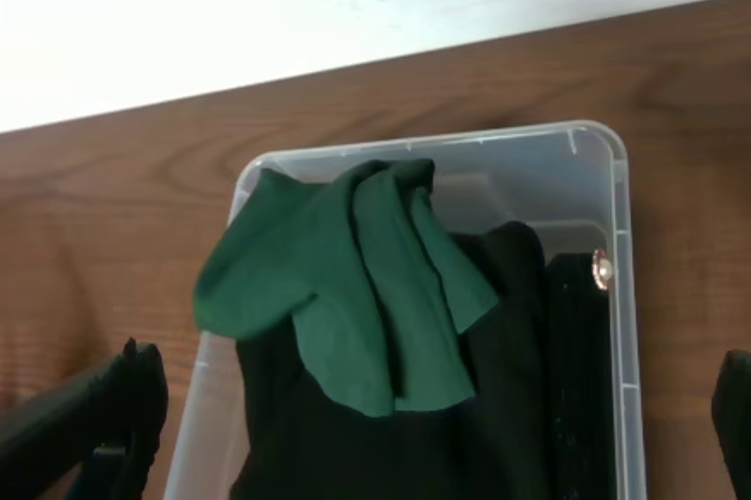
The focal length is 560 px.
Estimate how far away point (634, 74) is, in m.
0.49
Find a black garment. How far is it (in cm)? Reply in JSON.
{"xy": [464, 451], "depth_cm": 29.7}
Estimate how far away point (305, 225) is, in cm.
34.7
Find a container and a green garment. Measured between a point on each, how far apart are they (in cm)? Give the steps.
Container: at (533, 174), depth ≈ 40.4 cm
Green garment: at (337, 256), depth ≈ 32.2 cm
Offset across the image ≈ 13.6 cm
Depth offset = 40.4 - 32.2 = 8.2 cm
Total distance = sqrt(offset across the image^2 + depth offset^2) = sqrt(13.6^2 + 8.2^2) = 15.9 cm
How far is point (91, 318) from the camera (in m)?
0.59
